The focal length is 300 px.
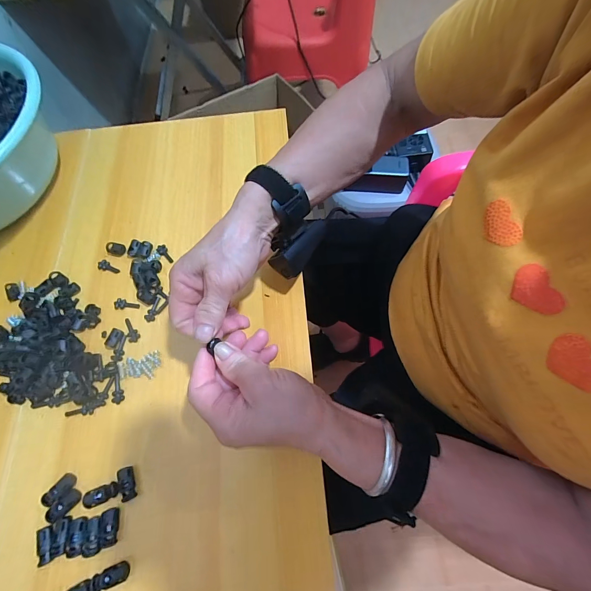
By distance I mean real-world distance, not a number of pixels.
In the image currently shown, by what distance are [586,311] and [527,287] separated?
3.0 centimetres

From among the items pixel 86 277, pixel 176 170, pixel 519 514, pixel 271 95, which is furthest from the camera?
pixel 271 95

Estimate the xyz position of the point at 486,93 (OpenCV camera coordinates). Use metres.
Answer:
(0.132, -0.140, 0.208)

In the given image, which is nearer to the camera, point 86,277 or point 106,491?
point 106,491

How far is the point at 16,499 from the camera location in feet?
0.924

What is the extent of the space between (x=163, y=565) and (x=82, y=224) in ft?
1.263

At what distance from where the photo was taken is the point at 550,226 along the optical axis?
178 millimetres

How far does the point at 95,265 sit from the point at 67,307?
5.7cm

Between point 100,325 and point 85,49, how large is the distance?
4.787 feet

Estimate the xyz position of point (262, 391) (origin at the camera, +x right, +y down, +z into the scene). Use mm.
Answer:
(-24, 69, 219)

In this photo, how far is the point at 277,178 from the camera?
0.265 m

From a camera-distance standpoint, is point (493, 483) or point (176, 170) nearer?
point (493, 483)

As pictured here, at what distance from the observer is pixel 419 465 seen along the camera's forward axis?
218mm

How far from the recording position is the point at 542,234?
0.595 ft

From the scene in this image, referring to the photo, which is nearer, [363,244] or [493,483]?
[493,483]

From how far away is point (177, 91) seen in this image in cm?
123.7

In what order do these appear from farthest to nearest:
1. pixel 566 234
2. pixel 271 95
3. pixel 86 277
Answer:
pixel 271 95
pixel 86 277
pixel 566 234

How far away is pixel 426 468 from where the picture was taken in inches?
8.58

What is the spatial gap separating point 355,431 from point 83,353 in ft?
0.935

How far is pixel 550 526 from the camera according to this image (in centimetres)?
19.4

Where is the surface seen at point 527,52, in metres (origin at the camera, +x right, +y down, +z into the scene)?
(0.134, -0.140, 0.174)

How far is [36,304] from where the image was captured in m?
0.340

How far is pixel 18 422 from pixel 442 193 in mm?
588
